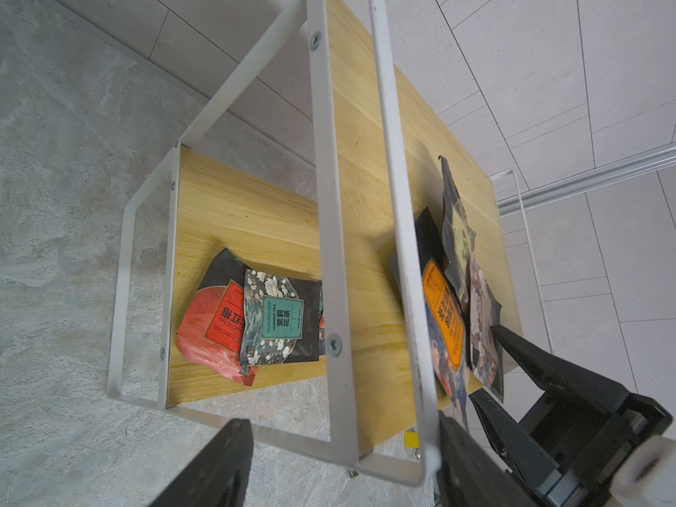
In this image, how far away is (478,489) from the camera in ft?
0.199

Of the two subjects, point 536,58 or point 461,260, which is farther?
point 536,58

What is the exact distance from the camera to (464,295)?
0.168m

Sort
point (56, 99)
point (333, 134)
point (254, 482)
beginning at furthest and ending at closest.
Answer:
point (254, 482) → point (56, 99) → point (333, 134)

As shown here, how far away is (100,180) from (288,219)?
0.226 meters

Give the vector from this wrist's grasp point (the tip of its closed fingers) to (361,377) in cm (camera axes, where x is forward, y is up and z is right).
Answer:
(0.5, 1.4, 0.7)

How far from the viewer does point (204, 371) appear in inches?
8.56

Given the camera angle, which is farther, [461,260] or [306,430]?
[306,430]

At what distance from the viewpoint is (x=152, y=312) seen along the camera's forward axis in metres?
0.342

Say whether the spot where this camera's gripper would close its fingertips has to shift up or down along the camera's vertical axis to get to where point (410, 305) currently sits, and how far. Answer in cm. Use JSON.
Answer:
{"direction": "up", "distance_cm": 3.9}

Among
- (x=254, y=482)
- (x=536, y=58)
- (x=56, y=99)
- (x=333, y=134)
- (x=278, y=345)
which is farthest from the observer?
(x=536, y=58)

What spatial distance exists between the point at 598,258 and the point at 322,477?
73.5 centimetres

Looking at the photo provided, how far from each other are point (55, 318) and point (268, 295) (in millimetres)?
218

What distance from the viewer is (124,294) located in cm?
32.5

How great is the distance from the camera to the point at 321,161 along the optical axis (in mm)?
117

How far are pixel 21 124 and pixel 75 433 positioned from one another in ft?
0.968

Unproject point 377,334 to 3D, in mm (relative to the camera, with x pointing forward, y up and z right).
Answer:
(109, -30, 15)

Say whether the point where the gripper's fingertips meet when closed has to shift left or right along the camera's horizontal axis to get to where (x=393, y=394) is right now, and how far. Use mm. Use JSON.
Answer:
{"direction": "right", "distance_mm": 20}

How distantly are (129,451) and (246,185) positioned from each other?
0.292 m

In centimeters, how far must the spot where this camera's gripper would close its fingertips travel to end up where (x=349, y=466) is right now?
1.1

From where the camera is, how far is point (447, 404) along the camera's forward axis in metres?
0.123

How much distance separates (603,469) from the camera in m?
0.165

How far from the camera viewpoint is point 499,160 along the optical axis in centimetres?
61.8

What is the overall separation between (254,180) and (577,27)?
0.469 meters

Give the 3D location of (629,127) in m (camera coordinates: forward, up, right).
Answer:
(0.519, 0.216, 0.537)

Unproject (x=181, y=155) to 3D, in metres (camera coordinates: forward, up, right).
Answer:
(0.244, 0.077, -0.132)

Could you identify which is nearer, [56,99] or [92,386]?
[92,386]
